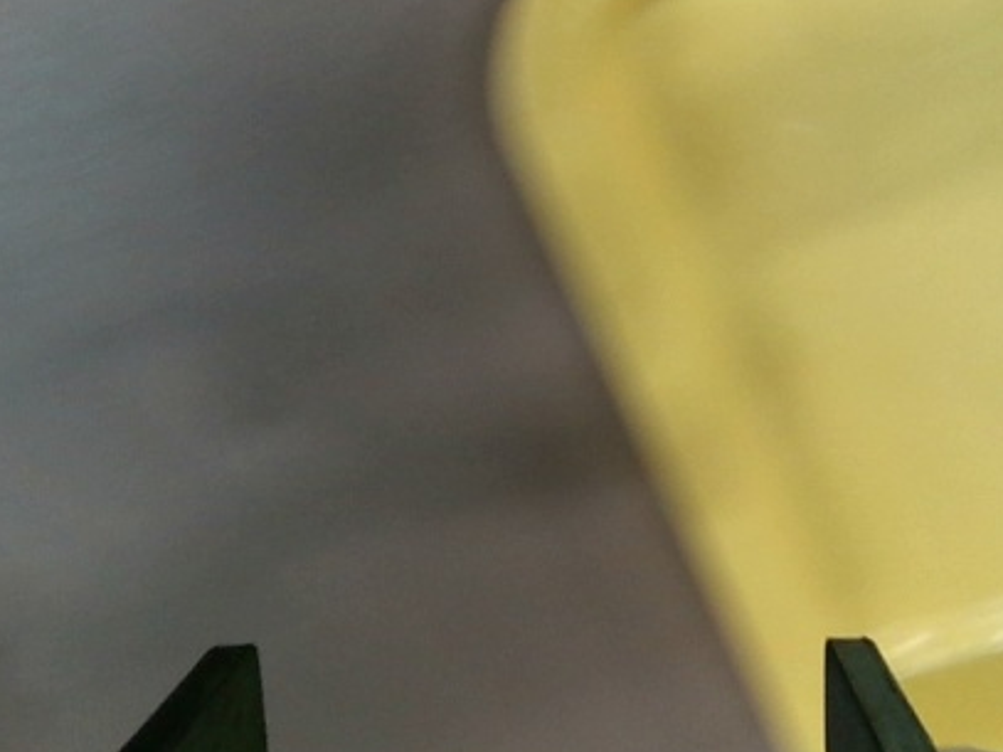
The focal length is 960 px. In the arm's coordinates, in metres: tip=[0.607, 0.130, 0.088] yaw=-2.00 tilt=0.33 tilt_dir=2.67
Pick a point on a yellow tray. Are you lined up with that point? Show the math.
Yellow tray: at (942, 117)
Where the gripper would land: (565, 394)
Gap right in the image ≈ 0.087 m
Gap up in the image ≈ 0.072 m
Image right, in the arm's axes = (cos(yaw), sin(yaw)) = (cos(-2.00), sin(-2.00)) = (-0.416, -0.909)
Image up, in the arm's axes = (-sin(yaw), cos(yaw)) = (0.909, -0.416)
Move = gap right × image right + gap up × image up = 0.087 × (-0.416, -0.909) + 0.072 × (0.909, -0.416) = (0.029, -0.109) m
Goal = tip + move = (0.607, 0.130) + (0.029, -0.109) = (0.636, 0.021) m
Length of the move = √(0.029² + (-0.109)²) = 0.113 m
Lined up (within 0.02 m)? 0.113 ≥ 0.02, so no
